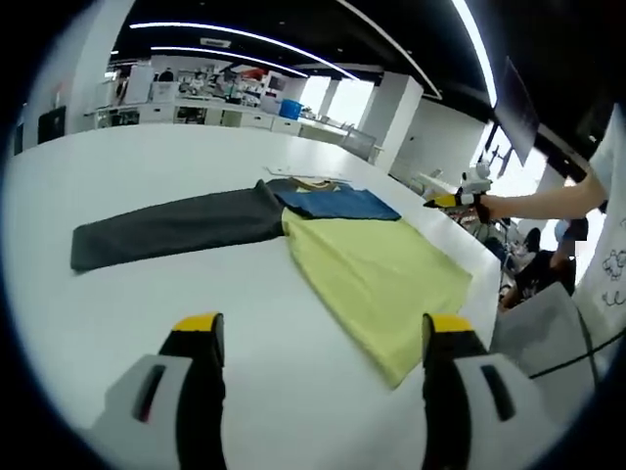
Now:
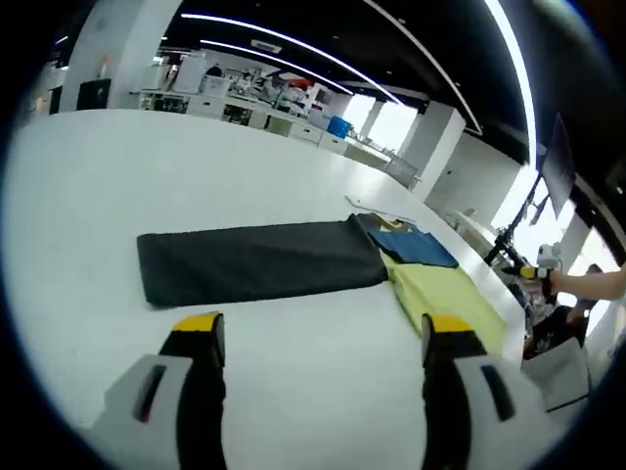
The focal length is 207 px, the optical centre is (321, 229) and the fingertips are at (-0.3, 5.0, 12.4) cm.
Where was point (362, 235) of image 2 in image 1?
[267, 197]
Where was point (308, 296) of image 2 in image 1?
[190, 253]
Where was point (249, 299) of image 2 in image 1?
[140, 258]
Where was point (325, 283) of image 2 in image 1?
[208, 241]
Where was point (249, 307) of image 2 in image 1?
[138, 265]
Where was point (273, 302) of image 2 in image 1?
[159, 260]
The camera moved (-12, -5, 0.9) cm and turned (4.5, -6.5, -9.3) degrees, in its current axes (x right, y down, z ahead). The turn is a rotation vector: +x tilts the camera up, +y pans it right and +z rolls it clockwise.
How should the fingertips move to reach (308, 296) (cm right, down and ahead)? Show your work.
Match in image 1: (190, 253)
Lens distortion: too large to triangulate
Estimated depth ≈ 20.9 cm
Right of the camera ≈ -1.3 cm
Down from the camera ≈ 7.0 cm
Offset = (right, down, depth) − fingertips = (-1.3, 7.0, 20.9) − (-0.3, 5.0, 12.4) = (-1.0, 2.0, 8.5) cm
Between the fingers? no
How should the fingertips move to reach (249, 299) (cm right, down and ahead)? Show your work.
Match in image 1: (140, 258)
Lens distortion: too large to triangulate
Estimated depth ≈ 17.4 cm
Right of the camera ≈ -6.5 cm
Down from the camera ≈ 6.4 cm
Offset = (right, down, depth) − fingertips = (-6.5, 6.4, 17.4) − (-0.3, 5.0, 12.4) = (-6.2, 1.4, 5.0) cm
Between the fingers? no
